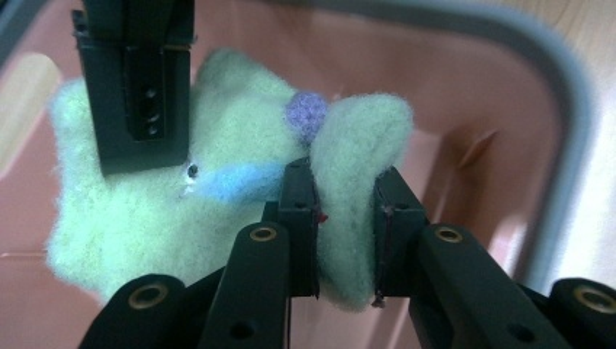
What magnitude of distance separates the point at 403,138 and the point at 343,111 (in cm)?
2.0

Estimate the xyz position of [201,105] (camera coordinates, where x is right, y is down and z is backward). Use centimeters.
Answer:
(-3.2, -2.1, -9.5)

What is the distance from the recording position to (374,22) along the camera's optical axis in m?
0.121

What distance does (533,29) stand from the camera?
91mm

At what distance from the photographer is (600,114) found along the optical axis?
0.157 metres

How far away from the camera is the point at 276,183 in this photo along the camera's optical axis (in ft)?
0.318

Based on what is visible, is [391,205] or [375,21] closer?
[391,205]

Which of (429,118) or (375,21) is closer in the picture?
(375,21)

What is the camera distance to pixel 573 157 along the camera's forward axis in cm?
8.2

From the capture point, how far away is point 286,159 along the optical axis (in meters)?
0.100

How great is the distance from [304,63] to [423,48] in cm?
6.6

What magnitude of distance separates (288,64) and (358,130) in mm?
102

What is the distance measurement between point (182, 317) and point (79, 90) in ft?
0.226

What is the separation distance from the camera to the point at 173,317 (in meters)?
0.052

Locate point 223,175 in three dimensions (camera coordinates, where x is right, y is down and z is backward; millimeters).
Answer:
(-24, 0, -92)

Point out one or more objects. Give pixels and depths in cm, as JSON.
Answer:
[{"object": "pale green fuzzy felt toy", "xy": [218, 197], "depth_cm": 9.1}]

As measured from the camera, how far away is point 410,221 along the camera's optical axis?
7.5 cm

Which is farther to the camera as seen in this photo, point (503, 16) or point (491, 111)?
point (491, 111)
